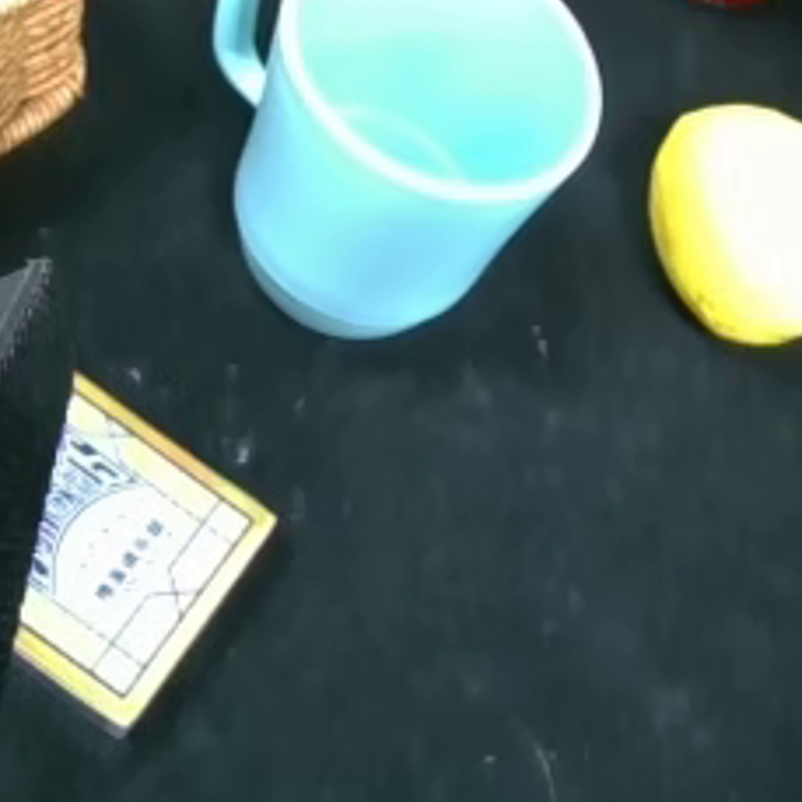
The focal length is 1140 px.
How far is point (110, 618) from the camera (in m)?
0.261
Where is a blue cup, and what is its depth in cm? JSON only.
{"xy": [422, 92], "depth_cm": 32.0}
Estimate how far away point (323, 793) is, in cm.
27.2
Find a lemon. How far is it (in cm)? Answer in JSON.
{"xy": [761, 225], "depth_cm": 34.1}
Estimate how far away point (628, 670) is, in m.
0.309
